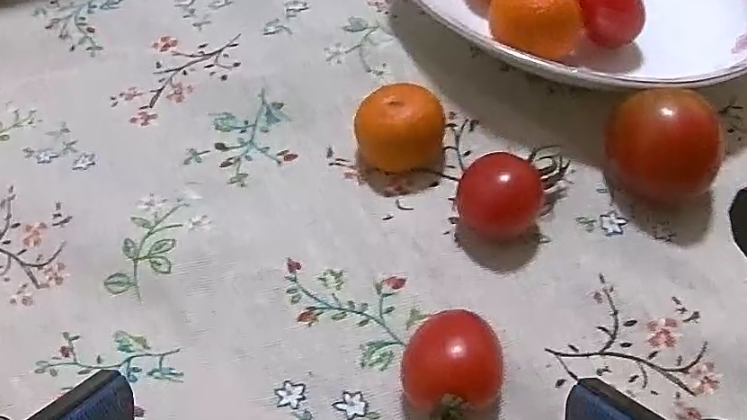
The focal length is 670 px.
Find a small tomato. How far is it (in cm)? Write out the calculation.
Position in the image: (450, 361)
Edges: (427, 318), (472, 417)
Span in pixels = √((472 - 427)² + (417 - 318)²) = 109 px
Actual span ≈ 3.0 cm
Depth = focal length · actual span / span in pixels = 670 · 3.0 / 109 = 18.4 cm
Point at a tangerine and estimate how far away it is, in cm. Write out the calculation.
Position in the image: (399, 125)
Edges: (352, 130), (446, 130)
Span in pixels = 446 - 352 = 94 px
Actual span ≈ 3.2 cm
Depth = focal length · actual span / span in pixels = 670 · 3.2 / 94 = 22.8 cm
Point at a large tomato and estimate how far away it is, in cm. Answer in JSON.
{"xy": [664, 142], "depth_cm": 20.0}
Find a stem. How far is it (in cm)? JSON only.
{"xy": [551, 173], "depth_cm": 22.8}
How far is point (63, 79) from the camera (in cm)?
28.0
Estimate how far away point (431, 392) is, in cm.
17.6
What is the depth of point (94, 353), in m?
0.199
